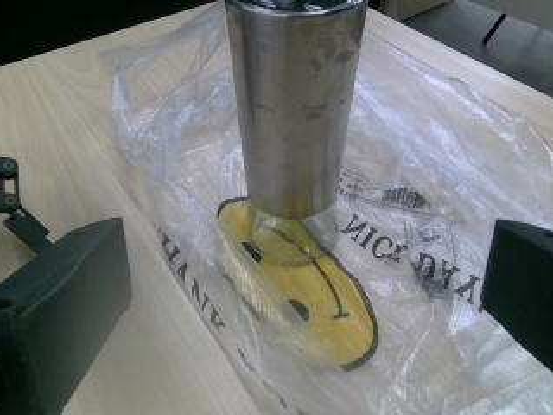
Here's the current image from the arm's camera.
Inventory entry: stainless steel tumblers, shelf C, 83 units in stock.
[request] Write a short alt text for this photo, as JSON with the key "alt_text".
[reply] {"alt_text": "A shiny metal container on a clear plastic bag with a yellow smiley face, on a light wooden table between two dark gripper fingers."}
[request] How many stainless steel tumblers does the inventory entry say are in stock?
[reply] The entry says 83 units are in stock.
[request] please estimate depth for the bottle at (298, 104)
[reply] about 15.5cm
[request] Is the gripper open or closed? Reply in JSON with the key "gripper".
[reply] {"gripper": "open"}
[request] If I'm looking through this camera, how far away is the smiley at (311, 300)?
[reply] about 23.1cm
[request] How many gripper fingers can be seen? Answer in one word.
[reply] Two
